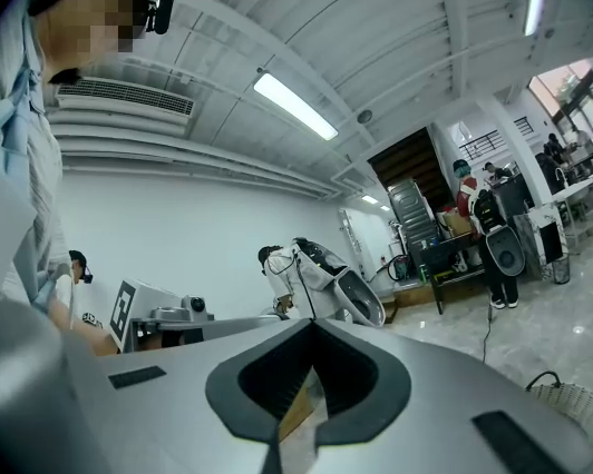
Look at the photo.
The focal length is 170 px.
- So how far is the surface at x=346, y=247 from the surface at x=435, y=149 in m?
= 2.96
- From this vantage point, how far off is the surface at x=414, y=124 in m?
= 1.97
- Let me know the depth of the surface at x=400, y=107. Use m.
= 1.90
- Give an estimate of the distance between the surface at x=414, y=124 and the surface at x=445, y=344. Use m.
= 2.97
- In this image, is the surface at x=176, y=244 over 1 metre away from the camera?
= yep
